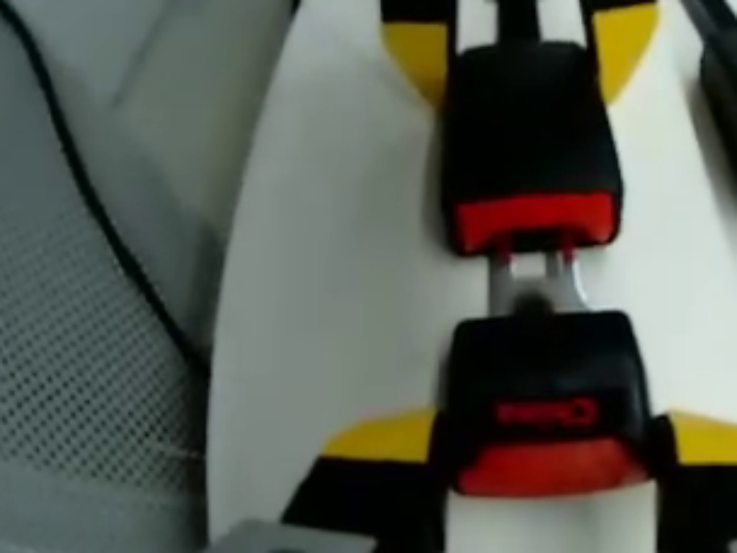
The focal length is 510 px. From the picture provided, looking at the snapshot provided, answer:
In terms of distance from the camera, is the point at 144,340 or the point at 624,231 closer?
the point at 624,231

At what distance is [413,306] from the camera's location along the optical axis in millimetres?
158

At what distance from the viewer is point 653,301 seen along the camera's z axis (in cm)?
13.5

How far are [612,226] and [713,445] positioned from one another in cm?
7.2

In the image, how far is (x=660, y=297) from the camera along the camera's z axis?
135mm

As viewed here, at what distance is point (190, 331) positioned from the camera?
20.1 cm

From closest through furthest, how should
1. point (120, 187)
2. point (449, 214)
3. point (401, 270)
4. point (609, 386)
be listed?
point (609, 386) → point (449, 214) → point (401, 270) → point (120, 187)

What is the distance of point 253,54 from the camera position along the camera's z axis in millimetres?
258

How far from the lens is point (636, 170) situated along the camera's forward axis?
151 mm

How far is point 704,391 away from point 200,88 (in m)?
0.241

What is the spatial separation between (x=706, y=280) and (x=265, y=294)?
144 mm

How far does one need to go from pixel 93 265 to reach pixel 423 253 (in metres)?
0.120

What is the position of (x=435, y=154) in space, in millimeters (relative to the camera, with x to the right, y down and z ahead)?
(23, -43, 177)

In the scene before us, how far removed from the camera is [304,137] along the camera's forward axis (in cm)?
19.7

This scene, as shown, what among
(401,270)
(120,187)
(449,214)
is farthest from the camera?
(120,187)

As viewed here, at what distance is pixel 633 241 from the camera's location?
143mm

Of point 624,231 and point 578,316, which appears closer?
point 578,316

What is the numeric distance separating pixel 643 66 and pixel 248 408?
0.191m

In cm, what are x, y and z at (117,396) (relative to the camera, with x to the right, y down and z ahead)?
(-9.0, 4.4, 16.1)

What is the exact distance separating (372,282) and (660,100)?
0.406 ft

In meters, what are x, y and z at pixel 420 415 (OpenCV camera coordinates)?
(0.010, 0.030, 0.108)

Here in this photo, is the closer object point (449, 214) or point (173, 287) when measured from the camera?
point (449, 214)

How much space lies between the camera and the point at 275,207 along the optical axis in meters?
0.188
